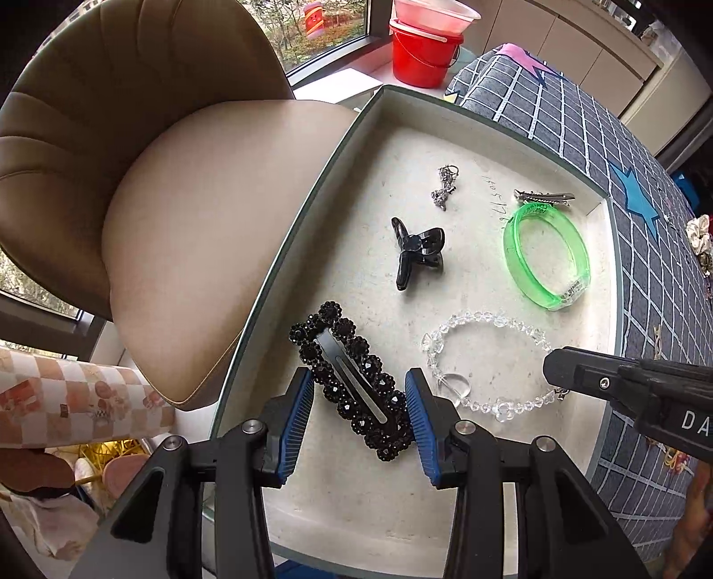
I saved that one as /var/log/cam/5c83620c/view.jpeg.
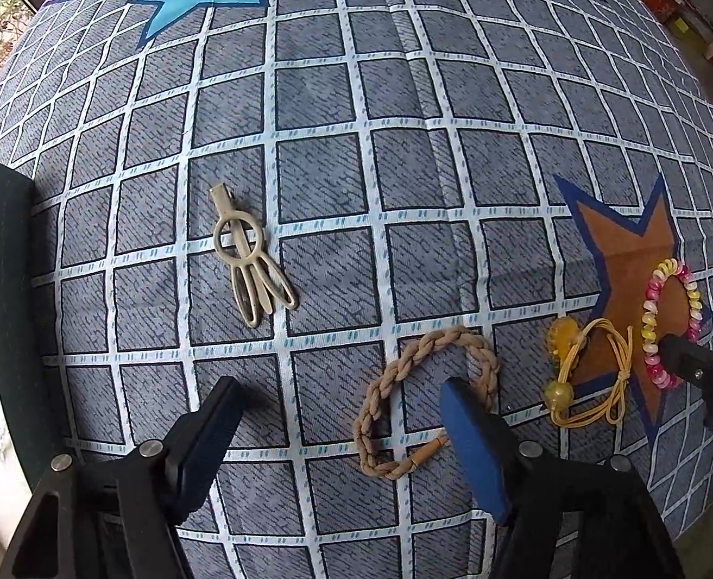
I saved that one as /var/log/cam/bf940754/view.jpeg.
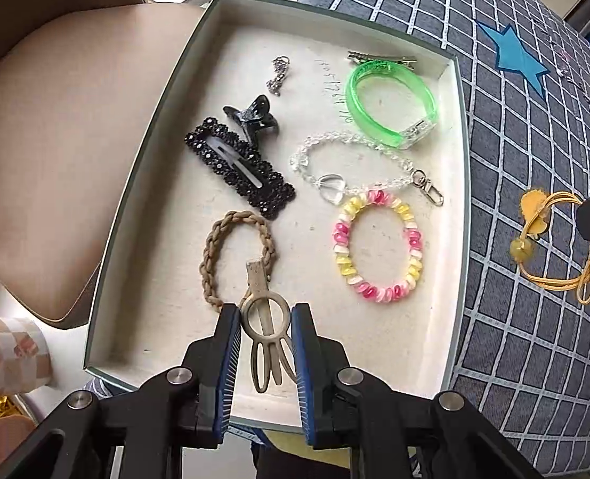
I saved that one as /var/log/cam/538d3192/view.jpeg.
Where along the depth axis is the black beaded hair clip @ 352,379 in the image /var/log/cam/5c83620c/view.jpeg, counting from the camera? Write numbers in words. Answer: Eleven centimetres.
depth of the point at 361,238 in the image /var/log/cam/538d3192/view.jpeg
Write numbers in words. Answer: Twenty-one centimetres.
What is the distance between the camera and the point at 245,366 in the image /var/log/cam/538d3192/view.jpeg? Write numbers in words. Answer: Nineteen centimetres.
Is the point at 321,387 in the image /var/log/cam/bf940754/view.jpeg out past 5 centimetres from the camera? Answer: Yes.
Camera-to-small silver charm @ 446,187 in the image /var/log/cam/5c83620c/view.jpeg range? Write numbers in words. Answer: Seventeen centimetres.
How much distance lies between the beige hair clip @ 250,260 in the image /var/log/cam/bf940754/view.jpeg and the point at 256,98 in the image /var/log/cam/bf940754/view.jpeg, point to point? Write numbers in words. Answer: Eight centimetres.
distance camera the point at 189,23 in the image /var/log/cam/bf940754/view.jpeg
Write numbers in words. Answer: Fourteen centimetres.
